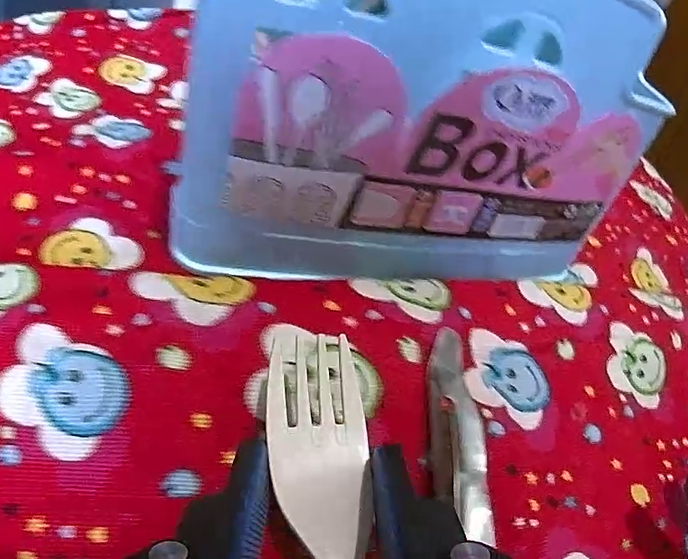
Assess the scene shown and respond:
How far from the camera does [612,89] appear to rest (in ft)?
0.514

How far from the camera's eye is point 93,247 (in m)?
0.182

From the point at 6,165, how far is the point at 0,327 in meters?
0.108

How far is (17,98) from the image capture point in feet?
0.779

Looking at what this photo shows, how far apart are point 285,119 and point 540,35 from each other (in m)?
0.082

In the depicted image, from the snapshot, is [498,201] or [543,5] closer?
[543,5]

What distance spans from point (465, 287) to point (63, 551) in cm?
16.4

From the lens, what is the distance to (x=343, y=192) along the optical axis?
0.170m

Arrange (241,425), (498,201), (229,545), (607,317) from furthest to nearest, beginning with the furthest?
(607,317) → (498,201) → (241,425) → (229,545)

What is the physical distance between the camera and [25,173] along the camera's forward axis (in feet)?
0.650

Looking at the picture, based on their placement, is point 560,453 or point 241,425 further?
point 560,453

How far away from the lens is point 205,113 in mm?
145

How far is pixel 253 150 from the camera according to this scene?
15.3 centimetres

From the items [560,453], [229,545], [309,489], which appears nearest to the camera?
[229,545]

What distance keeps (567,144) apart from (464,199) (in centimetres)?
4.4

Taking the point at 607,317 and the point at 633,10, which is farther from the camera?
the point at 607,317

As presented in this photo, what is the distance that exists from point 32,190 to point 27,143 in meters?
0.041

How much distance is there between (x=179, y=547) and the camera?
0.247ft

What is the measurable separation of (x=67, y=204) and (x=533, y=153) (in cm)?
18.4

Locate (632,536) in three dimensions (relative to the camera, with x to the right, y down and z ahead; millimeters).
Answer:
(102, 86, 142)

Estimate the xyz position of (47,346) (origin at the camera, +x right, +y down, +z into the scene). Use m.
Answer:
(-0.087, 0.018, 0.133)

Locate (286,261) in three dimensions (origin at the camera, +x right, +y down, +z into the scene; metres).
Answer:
(-0.021, -0.007, 0.188)

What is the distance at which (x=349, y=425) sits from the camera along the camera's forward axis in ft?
0.434
